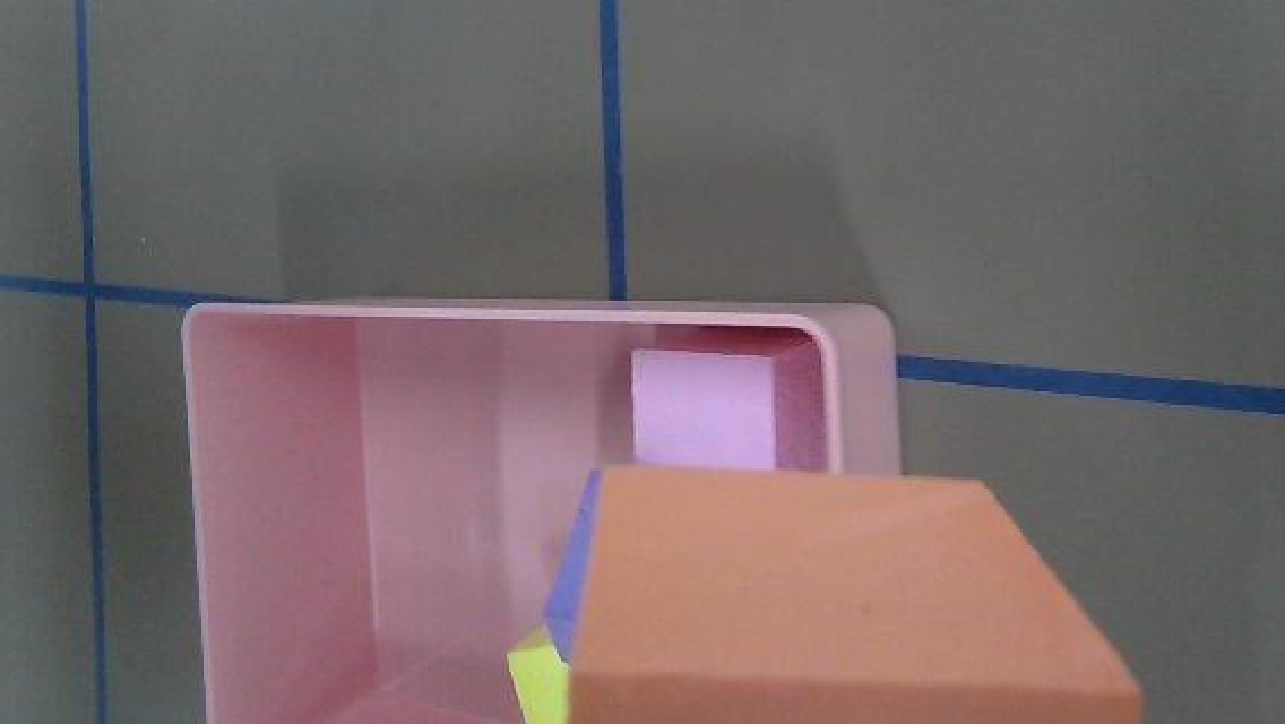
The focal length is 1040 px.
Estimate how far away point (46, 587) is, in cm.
72.9
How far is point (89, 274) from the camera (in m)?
0.690
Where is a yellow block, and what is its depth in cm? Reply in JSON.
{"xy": [539, 673], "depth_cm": 45.2}
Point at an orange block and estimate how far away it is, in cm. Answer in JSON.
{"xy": [779, 616], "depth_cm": 13.3}
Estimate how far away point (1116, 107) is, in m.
0.406
